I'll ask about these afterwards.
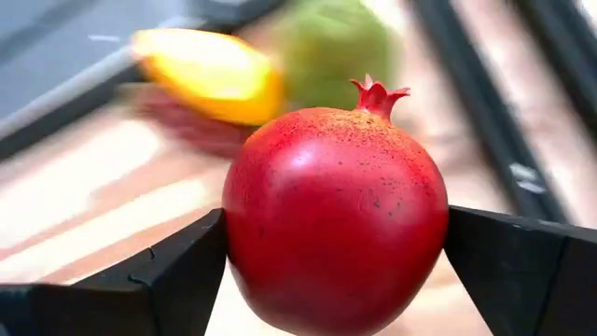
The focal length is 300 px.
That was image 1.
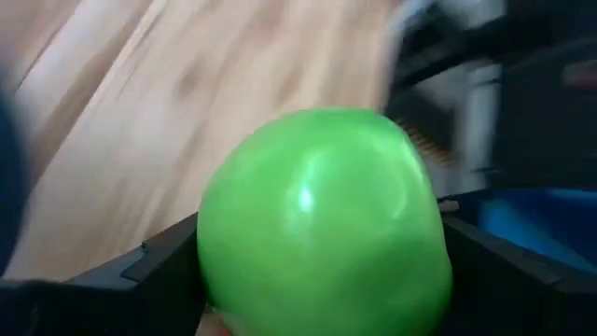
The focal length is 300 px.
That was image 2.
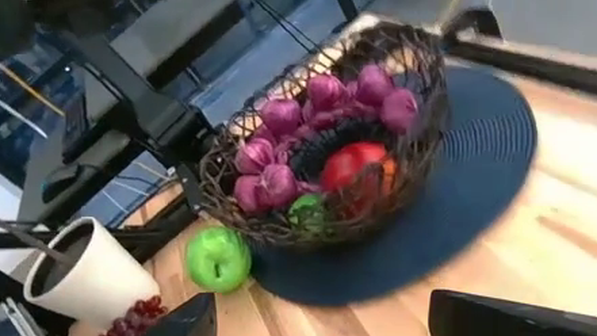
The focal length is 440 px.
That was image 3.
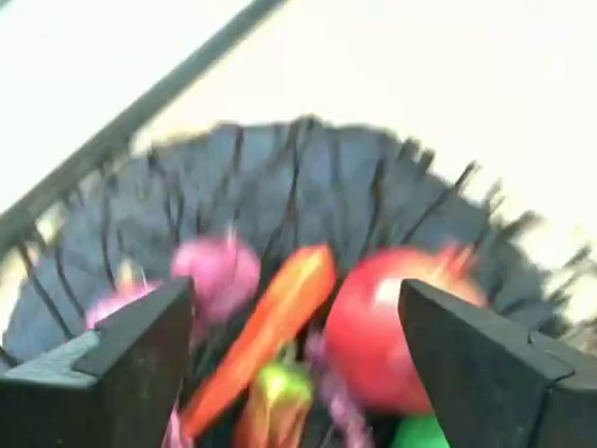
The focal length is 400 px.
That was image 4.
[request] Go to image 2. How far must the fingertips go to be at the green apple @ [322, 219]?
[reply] 3.6 cm
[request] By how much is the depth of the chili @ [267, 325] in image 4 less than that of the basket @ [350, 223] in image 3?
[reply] 21.3 cm
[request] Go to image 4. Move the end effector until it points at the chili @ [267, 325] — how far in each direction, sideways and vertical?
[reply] Left by 1.1 cm / down by 6.3 cm
